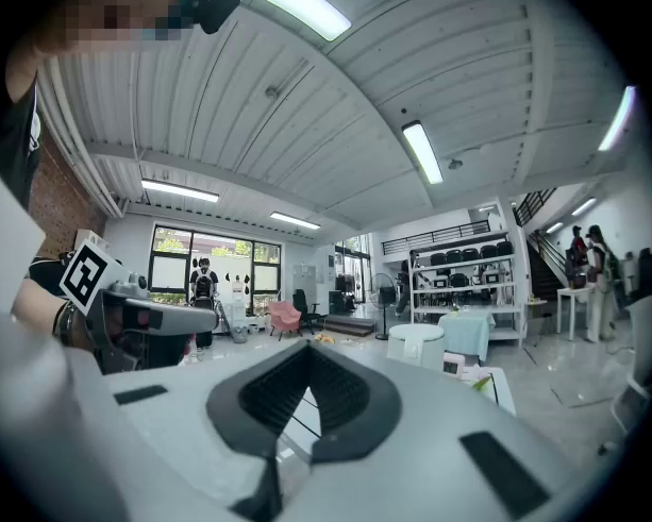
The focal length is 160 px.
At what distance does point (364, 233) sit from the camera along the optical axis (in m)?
4.388

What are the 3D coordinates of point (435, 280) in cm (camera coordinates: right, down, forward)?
(202.3, 34.2, 267.1)

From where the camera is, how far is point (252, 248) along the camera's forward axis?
173.69 inches

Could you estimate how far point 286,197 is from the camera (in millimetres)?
2704

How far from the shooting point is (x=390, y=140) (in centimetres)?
150.9

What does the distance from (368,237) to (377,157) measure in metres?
4.521

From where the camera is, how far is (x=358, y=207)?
3415mm

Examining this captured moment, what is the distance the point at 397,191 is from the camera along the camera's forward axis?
2.785 meters

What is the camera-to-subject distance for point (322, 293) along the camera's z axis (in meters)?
5.024

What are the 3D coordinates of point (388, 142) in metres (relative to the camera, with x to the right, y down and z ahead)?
(0.801, -1.467, 1.699)

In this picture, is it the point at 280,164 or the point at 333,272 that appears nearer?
the point at 280,164

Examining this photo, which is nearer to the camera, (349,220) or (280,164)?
(280,164)

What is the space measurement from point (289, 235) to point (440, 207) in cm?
401.8

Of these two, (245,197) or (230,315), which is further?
(230,315)

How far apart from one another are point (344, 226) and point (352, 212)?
30.83 inches

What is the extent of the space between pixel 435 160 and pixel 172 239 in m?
5.143

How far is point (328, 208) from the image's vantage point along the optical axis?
11.025 ft
